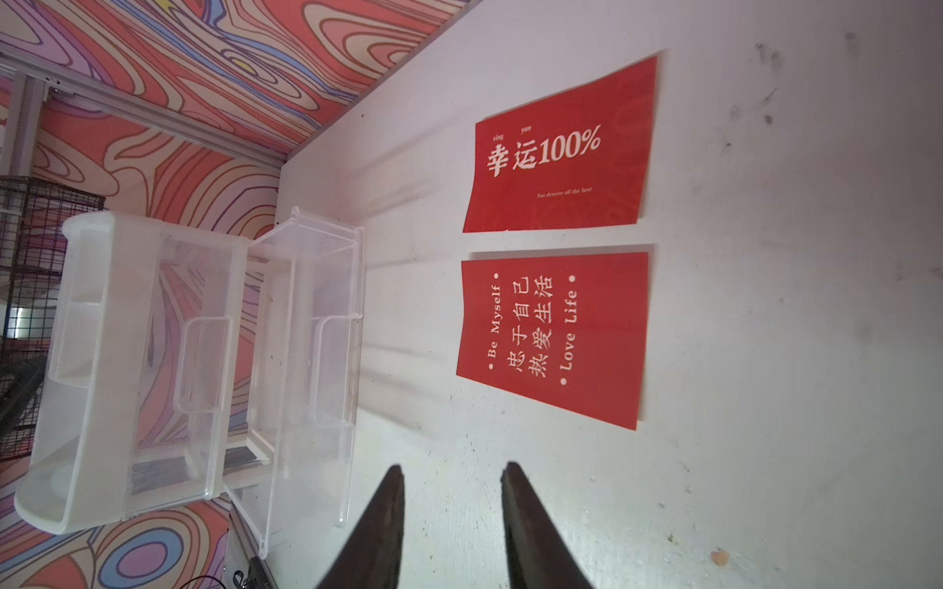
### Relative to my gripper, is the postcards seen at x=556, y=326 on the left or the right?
right

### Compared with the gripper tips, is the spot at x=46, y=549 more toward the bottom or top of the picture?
bottom

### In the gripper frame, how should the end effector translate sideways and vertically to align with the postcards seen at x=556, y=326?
right by 6.8 cm, then down by 3.3 cm

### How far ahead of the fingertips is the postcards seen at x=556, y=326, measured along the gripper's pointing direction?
13.3 cm

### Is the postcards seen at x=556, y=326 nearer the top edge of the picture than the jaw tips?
yes

